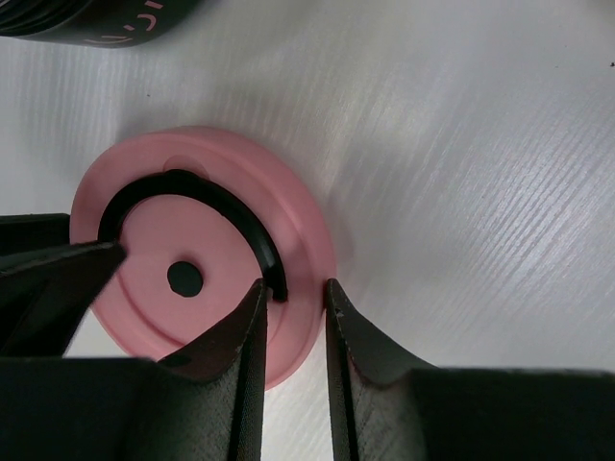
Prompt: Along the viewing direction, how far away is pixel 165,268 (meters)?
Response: 0.163 m

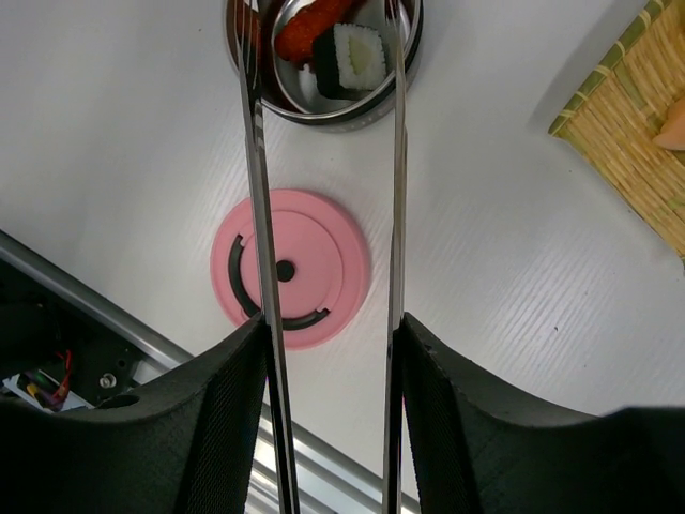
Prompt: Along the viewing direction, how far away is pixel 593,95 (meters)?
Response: 0.243 m

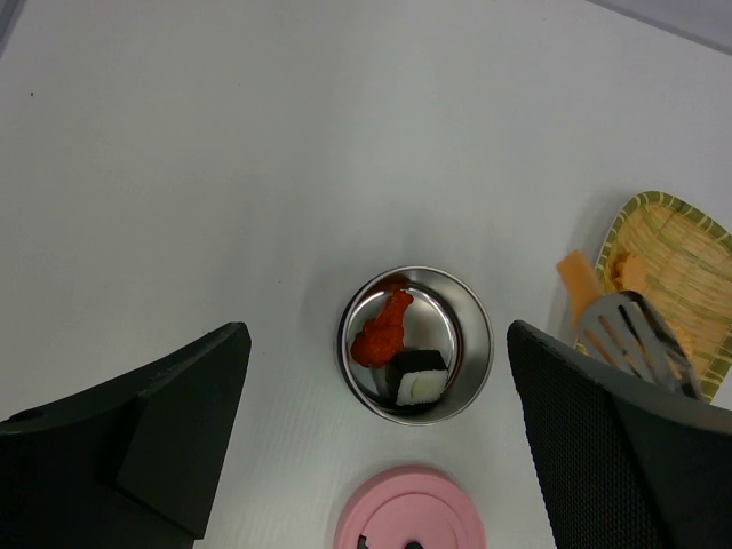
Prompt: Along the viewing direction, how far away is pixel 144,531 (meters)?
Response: 0.086 m

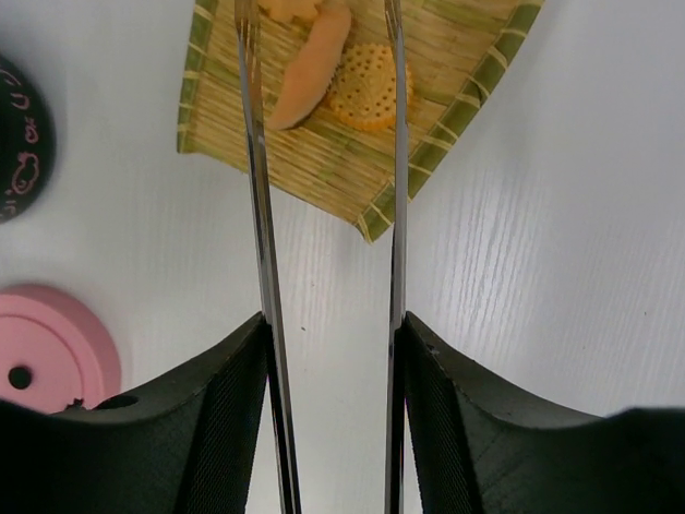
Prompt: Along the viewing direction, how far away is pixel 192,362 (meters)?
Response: 0.096 m

